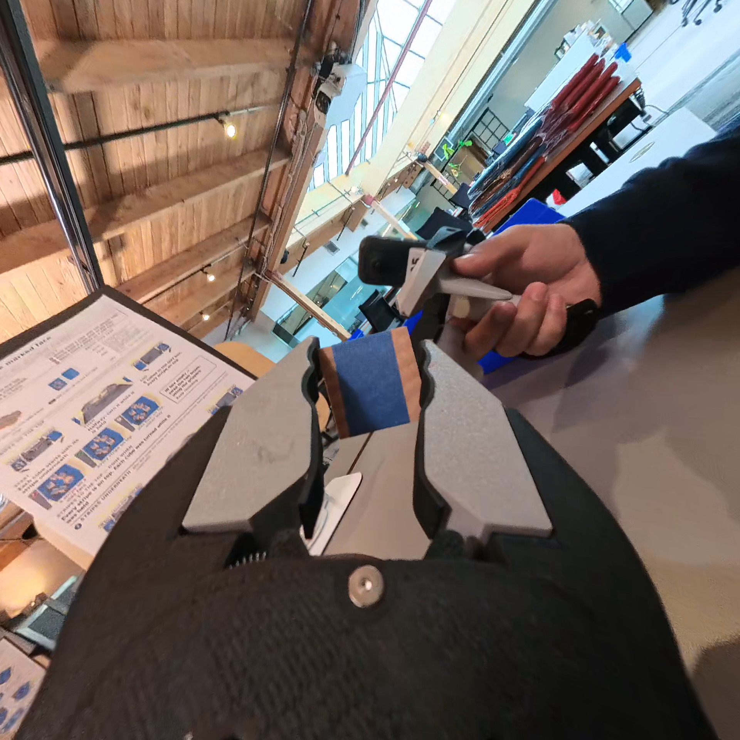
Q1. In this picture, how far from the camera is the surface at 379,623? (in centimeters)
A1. 5 cm

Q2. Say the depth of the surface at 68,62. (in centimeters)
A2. 190 cm

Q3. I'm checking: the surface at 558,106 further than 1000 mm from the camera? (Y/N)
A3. Y

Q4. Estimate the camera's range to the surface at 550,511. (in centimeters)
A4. 7 cm

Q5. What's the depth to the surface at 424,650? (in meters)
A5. 0.04 m

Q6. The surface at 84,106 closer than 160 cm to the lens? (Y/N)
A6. N

